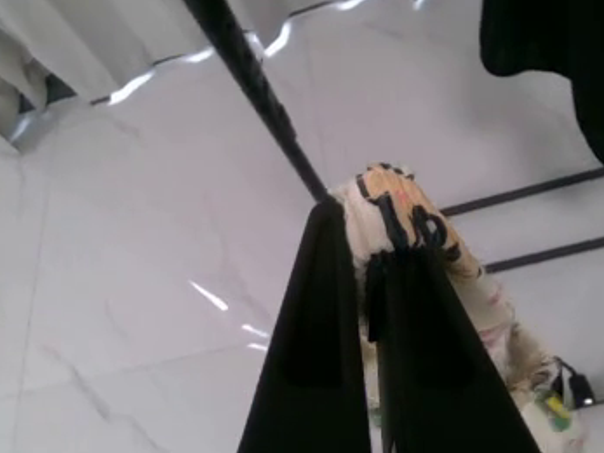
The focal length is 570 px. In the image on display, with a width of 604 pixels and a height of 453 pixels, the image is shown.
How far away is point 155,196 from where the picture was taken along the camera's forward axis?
1433 millimetres

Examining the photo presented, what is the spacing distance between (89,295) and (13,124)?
0.667 metres

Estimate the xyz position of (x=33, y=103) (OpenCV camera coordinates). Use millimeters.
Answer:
(-792, -362, 1673)

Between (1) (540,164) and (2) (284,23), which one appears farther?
(2) (284,23)

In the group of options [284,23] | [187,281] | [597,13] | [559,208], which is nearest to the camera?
[597,13]

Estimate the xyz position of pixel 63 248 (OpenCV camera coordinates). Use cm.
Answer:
(-60.8, 5.6, 144.7)

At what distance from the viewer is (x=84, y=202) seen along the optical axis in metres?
1.498

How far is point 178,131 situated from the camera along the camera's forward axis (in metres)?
1.509

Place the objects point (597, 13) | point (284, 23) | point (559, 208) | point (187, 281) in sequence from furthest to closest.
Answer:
point (284, 23) > point (187, 281) > point (559, 208) > point (597, 13)

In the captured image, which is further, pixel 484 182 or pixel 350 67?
pixel 350 67

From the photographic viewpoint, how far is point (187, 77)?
5.185ft

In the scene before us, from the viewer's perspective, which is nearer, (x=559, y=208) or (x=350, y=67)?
(x=559, y=208)

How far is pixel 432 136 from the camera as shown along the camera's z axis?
125.5cm

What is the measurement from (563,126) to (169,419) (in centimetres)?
100.7

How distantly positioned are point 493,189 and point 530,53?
406mm

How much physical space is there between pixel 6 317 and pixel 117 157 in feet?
1.615

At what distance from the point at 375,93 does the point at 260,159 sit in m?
0.319

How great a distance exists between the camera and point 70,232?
1.467 meters

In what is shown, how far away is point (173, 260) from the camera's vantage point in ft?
4.348

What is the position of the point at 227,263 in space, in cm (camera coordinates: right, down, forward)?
(-16.8, 8.5, 127.7)

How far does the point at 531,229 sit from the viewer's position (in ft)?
3.578

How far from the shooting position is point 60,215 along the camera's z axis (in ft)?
4.936

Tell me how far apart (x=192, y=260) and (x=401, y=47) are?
722 millimetres
